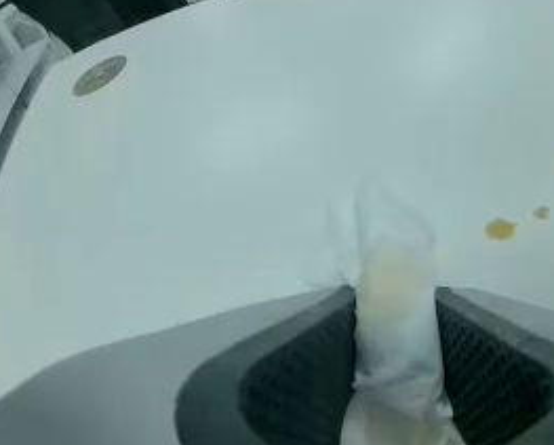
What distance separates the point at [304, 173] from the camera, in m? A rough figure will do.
0.16 m

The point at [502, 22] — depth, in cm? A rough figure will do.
17 cm

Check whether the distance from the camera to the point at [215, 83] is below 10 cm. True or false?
false

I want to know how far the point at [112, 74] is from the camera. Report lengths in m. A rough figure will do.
0.28 m

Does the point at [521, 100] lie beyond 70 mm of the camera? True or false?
true

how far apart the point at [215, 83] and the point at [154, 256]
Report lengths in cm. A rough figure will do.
13 cm

